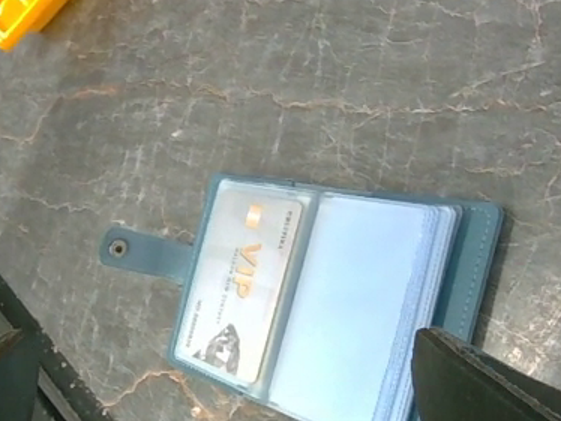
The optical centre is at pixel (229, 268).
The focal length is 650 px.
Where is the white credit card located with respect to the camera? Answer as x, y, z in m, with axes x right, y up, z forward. (0.013, 0.026, 0.312)
